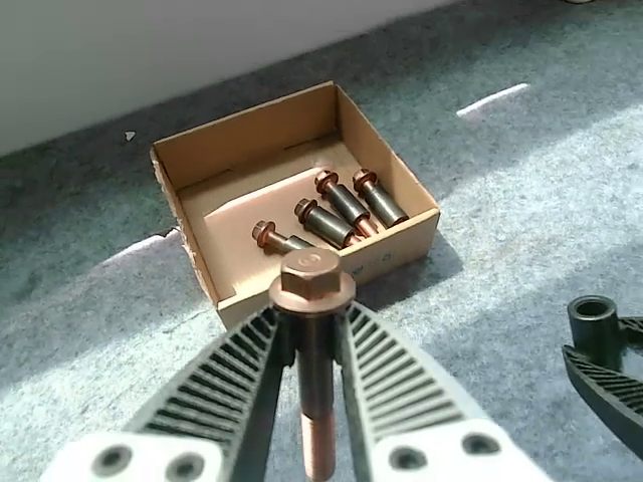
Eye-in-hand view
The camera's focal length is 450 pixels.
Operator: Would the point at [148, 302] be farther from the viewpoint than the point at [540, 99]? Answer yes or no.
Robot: No
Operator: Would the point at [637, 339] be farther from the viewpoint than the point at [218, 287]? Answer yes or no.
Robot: No
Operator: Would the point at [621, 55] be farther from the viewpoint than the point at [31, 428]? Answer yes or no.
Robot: Yes
